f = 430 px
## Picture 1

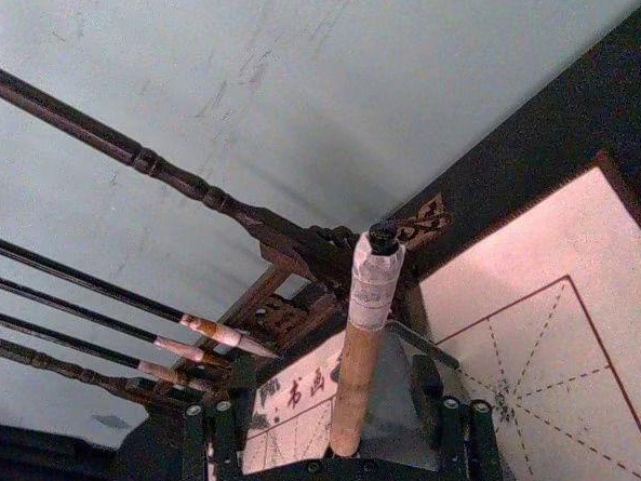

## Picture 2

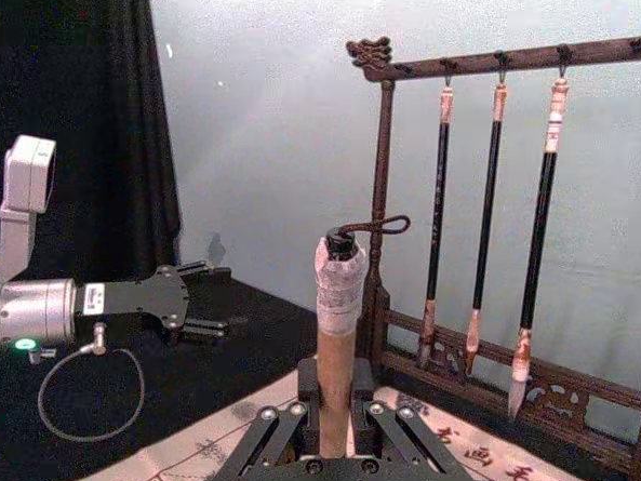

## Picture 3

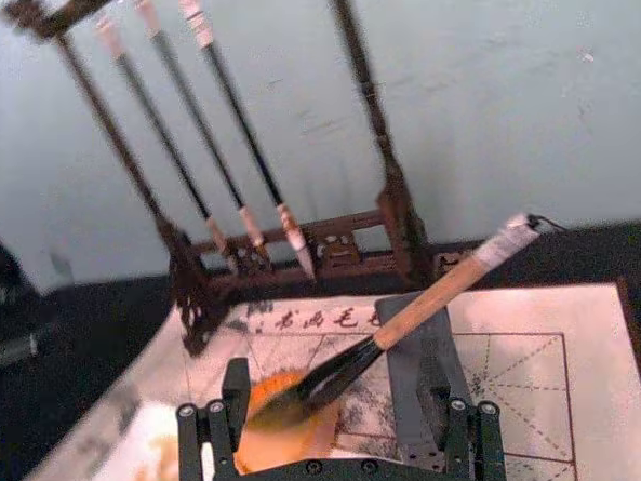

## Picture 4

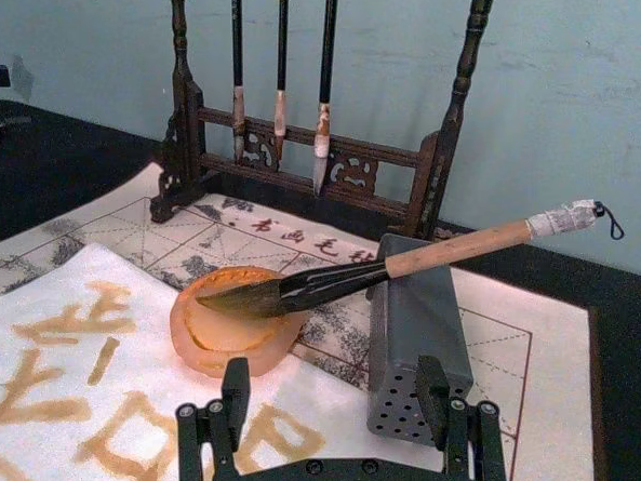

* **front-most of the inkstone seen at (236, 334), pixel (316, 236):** inkstone seen at (236, 334)
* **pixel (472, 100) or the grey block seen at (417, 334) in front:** grey block seen at (417, 334)
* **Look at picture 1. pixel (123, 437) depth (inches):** 34.6
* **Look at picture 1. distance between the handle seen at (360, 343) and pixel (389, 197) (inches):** 9.9
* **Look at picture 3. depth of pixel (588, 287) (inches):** 13.3
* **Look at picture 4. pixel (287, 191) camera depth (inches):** 19.7
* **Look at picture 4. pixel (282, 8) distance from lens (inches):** 12.5
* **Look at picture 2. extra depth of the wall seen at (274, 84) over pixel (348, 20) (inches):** 4.6
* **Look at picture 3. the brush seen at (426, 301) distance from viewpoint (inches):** 9.7
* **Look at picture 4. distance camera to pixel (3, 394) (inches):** 9.9
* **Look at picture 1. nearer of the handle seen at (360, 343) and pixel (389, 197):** handle seen at (360, 343)
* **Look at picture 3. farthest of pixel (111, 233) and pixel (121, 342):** pixel (111, 233)
